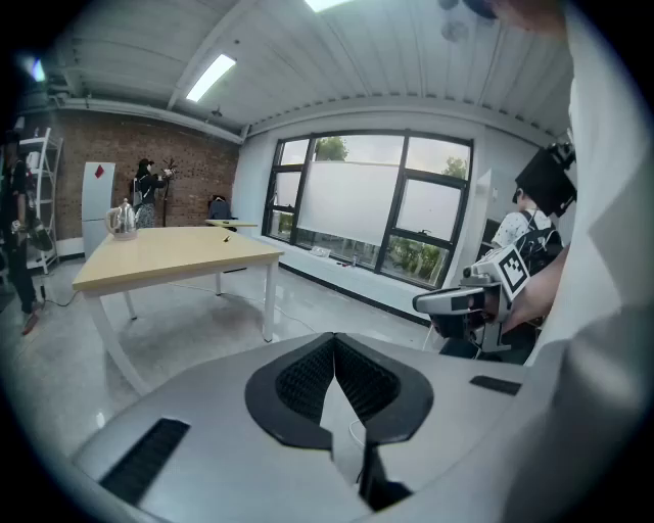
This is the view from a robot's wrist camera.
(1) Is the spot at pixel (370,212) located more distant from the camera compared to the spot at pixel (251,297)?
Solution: yes
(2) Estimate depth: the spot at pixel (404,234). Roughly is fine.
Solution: 1.7 metres or so.
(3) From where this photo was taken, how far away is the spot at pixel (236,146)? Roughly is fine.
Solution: Roughly 2.6 metres.
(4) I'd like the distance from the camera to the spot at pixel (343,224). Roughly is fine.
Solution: Roughly 2.1 metres from the viewpoint.
